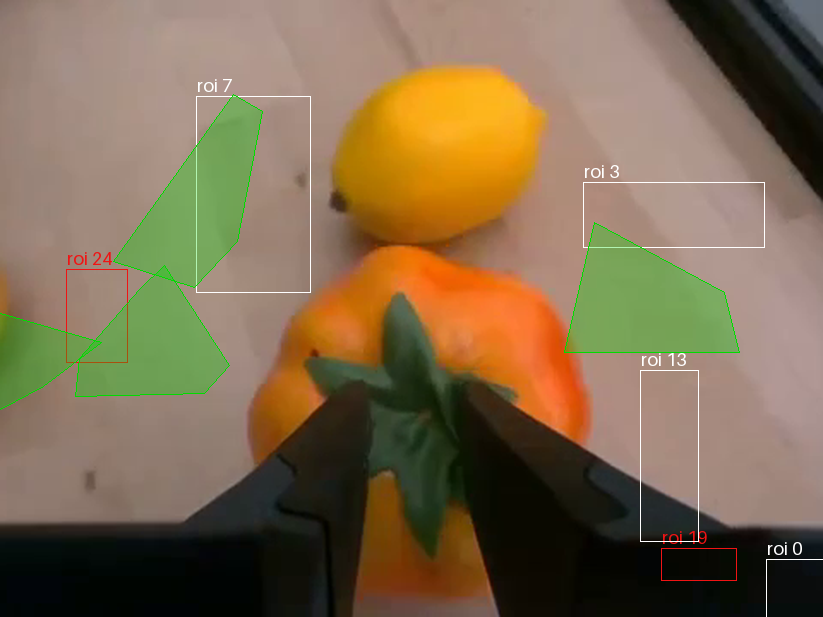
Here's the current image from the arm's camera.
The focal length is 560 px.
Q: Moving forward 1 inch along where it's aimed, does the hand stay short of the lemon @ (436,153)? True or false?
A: True.
